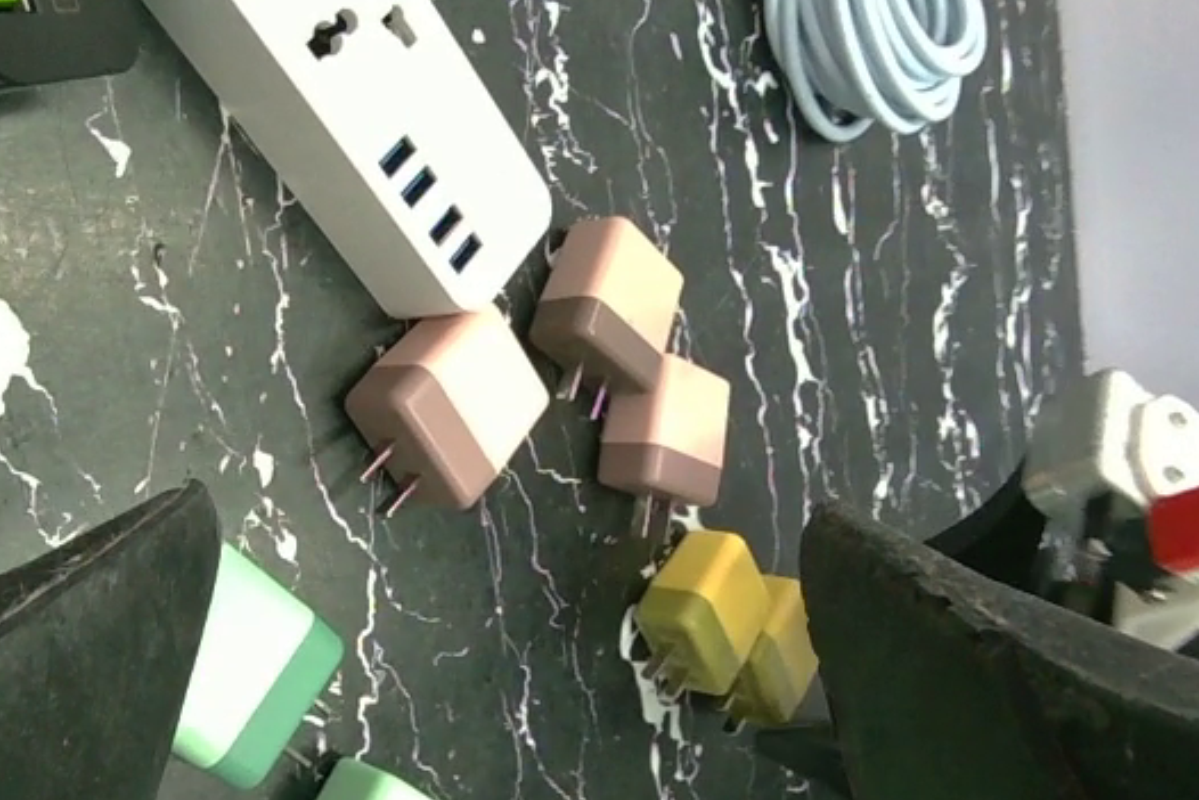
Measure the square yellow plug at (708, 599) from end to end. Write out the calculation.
True span ≈ 5.8 cm
Edges: (666, 684), (738, 539)
Span in pixels = √((738 − 666)² + (684 − 539)²) = 162 px
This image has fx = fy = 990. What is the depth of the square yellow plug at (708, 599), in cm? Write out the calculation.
Depth = focal length × true span / span in pixels = 990 × 5.8 / 162 = 35.4 cm
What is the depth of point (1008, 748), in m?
0.09
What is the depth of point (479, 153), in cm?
26.1
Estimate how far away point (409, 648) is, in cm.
28.4
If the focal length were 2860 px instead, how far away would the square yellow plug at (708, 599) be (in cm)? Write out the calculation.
Depth = focal length × true span / span in pixels = 2860 × 5.8 / 162 = 102.4 cm
